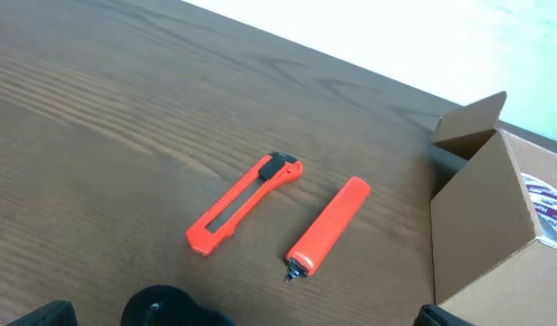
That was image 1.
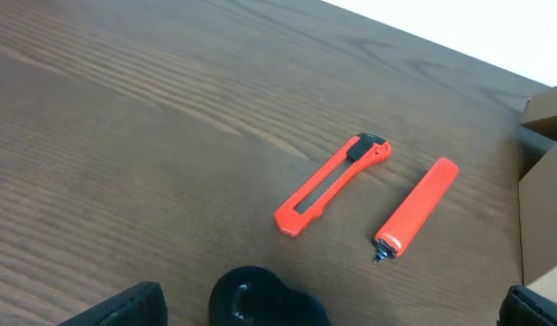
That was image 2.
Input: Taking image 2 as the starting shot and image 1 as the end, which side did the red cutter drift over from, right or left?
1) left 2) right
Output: 2
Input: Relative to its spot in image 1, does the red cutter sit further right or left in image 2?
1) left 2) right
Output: 2
